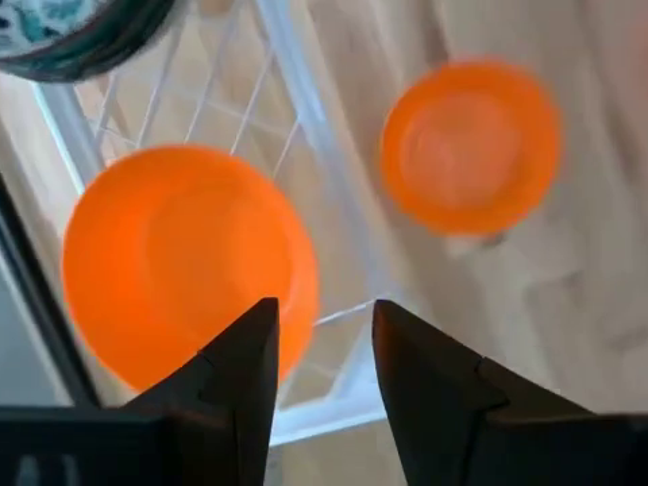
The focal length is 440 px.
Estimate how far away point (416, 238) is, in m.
0.36
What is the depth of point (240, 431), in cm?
6.1
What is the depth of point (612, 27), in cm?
31.1
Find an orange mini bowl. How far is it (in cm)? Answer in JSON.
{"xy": [471, 132], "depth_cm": 33.6}
